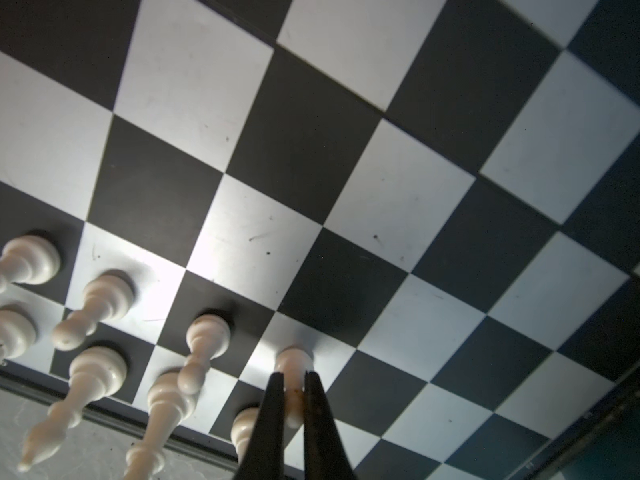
In this image, the depth of the surface at [69, 229] is roughly eight centimetres.
A straight line from the surface at [258, 140] to the surface at [557, 130] would be nine centimetres long.
Measured from the camera, the surface at [557, 130] is nine centimetres away.
Looking through the camera, the surface at [59, 62] is about seven centimetres away.
The distance between the camera and the surface at [332, 85] comes out to eight centimetres.
From the viewpoint of this photo, the surface at [258, 140] is eight centimetres away.
The range from the camera to the surface at [315, 207] is nine centimetres.
